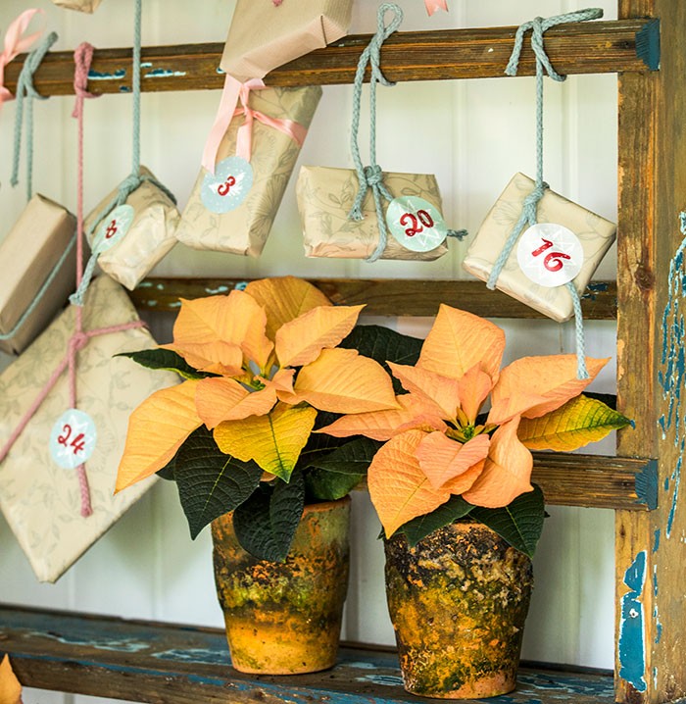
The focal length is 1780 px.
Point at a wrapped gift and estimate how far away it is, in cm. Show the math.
Position in the image: (251, 178)
Opposite edges: (208, 247), (298, 88)
Apparent size = √((298 − 208)² + (247 − 88)²) = 183 px
Physical size ≈ 15.4 cm
Depth = focal length × physical size / apparent size = 1780 × 15.4 / 183 = 149.8 cm
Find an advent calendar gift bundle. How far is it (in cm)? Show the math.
Position in the image: (370, 191)
Opposite edges: (372, 260), (380, 7)
Apparent size = √((380 − 372)² + (260 − 7)²) = 253 px
Physical size ≈ 20.6 cm
Depth = focal length × physical size / apparent size = 1780 × 20.6 / 253 = 144.9 cm
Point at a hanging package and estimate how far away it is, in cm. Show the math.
Position in the image: (540, 221)
Opposite edges: (540, 18), (540, 312)
Apparent size = 312 − 18 = 294 px
Physical size ≈ 22.9 cm
Depth = focal length × physical size / apparent size = 1780 × 22.9 / 294 = 138.6 cm
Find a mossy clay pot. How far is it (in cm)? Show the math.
Position in the image: (458, 610)
Opposite edges: (452, 524), (464, 698)
Apparent size = √((464 − 452)² + (698 − 524)²) = 174 px
Physical size ≈ 13.9 cm
Depth = focal length × physical size / apparent size = 1780 × 13.9 / 174 = 142.2 cm
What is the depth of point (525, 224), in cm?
139.1
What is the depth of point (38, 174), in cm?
177.1
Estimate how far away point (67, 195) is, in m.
1.757
